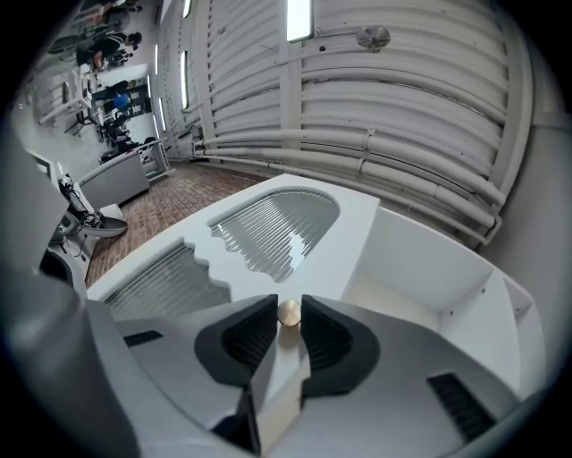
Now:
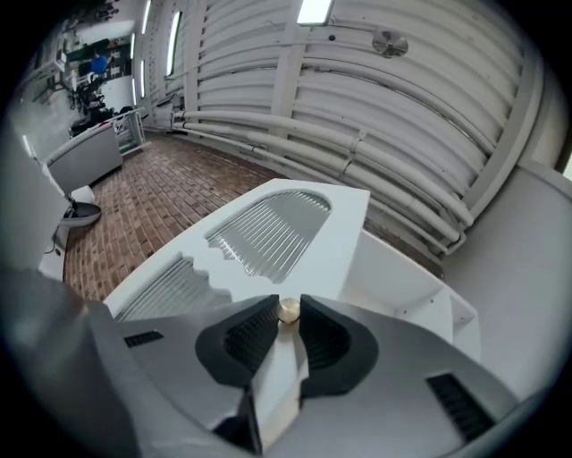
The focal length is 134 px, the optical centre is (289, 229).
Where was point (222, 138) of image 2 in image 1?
[239, 159]
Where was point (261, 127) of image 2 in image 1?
[275, 145]
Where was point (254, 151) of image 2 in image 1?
[270, 167]
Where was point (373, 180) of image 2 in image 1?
[391, 174]
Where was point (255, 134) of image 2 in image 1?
[269, 151]
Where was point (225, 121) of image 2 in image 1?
[241, 144]
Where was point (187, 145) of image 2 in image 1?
[209, 170]
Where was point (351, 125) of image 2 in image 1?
[359, 126]
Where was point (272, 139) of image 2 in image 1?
[285, 152]
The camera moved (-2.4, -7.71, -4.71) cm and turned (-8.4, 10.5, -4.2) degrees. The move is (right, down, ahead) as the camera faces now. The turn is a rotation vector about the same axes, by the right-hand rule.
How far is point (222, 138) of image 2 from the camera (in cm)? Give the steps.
Same point in image 1: (239, 159)
Lens distortion: too large to triangulate
Depth by eye ≈ 121.4 cm
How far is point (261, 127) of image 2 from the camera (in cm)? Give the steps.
Same point in image 1: (275, 145)
Lens distortion: too large to triangulate
Depth by eye ≈ 124.5 cm
